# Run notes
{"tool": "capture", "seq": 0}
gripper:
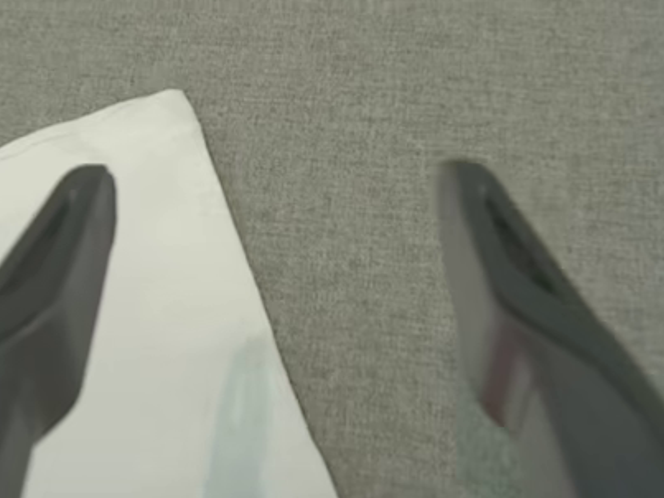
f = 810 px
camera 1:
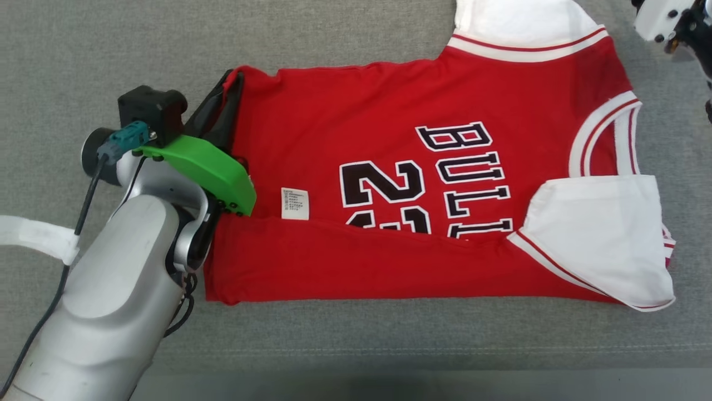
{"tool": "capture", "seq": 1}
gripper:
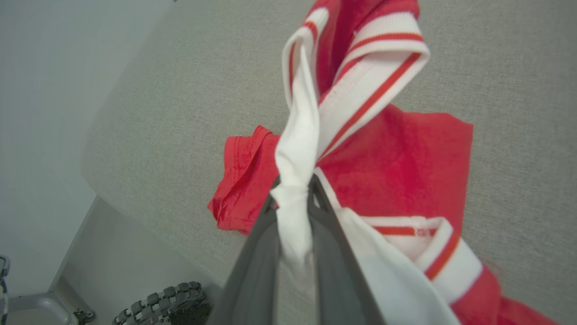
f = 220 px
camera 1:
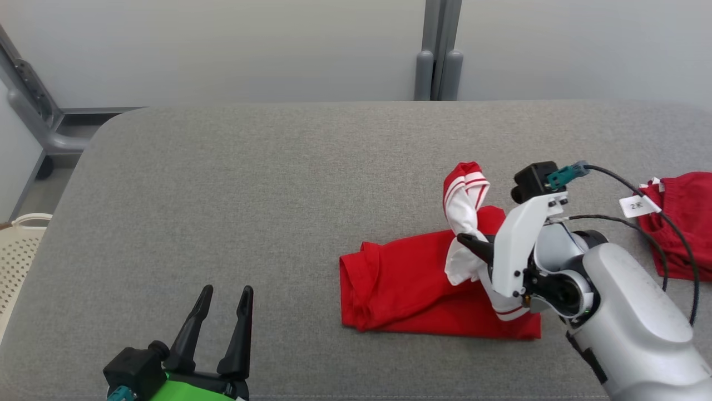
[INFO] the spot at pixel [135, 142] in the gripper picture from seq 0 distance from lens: 21.8 cm.
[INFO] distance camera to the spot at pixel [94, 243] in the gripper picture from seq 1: 75.2 cm.
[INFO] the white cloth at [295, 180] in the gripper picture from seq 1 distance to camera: 8.5 cm.
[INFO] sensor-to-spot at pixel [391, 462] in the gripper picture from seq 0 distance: 19.2 cm.
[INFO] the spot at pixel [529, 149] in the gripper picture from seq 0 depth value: 21.7 cm.
